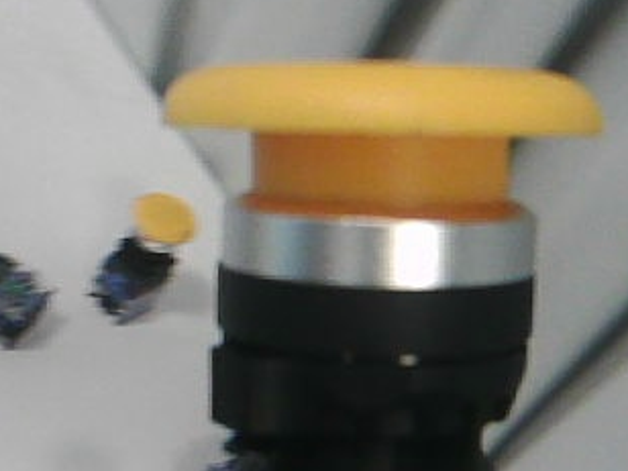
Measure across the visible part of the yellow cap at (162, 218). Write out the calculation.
Physical span ≈ 3.4 cm
Endpoints: (135, 218), (194, 218)
Span in pixels = 194 - 135 = 59 px
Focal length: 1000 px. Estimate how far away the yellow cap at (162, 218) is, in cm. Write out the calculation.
Distance = focal length * physical span / span in pixels = 1000 * 3.4 / 59 = 57.6 cm
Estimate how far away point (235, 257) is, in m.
0.095
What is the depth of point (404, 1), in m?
0.586
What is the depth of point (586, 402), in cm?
54.3
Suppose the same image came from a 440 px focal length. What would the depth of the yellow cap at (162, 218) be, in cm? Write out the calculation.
Distance = focal length * physical span / span in pixels = 440 * 3.4 / 59 = 25.4 cm
